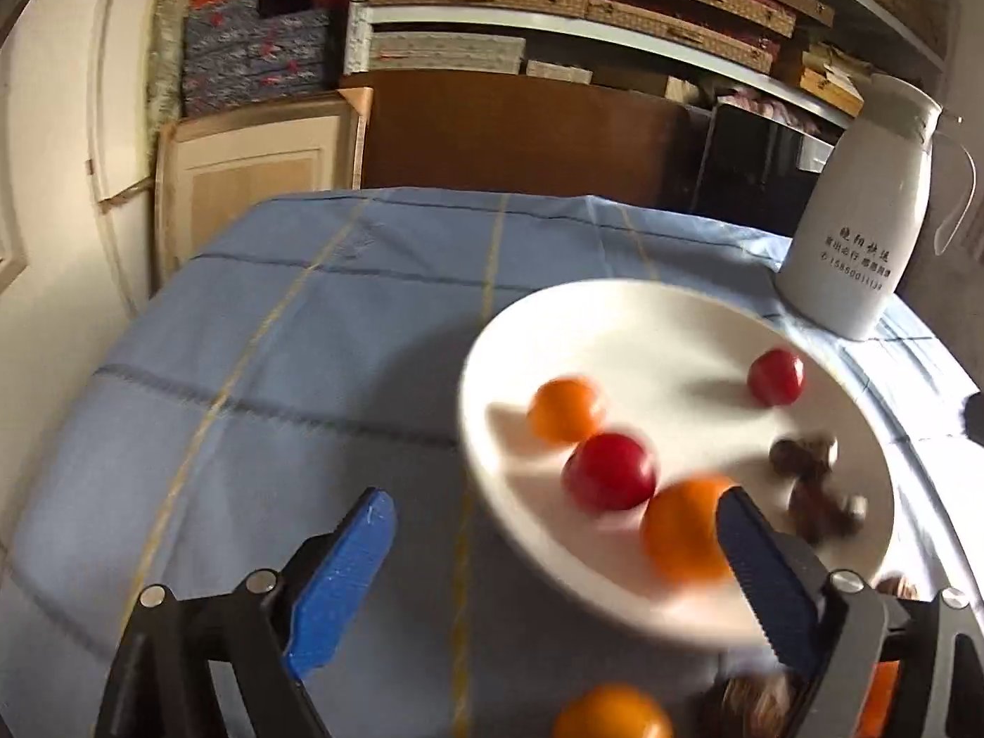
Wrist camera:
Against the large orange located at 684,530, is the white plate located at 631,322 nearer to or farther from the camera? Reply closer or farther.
Farther
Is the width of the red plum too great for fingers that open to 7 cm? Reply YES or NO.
NO
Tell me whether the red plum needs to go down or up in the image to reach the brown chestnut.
Down
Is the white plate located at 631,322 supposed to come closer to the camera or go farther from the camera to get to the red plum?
Closer
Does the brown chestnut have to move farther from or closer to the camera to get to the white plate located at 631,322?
Farther
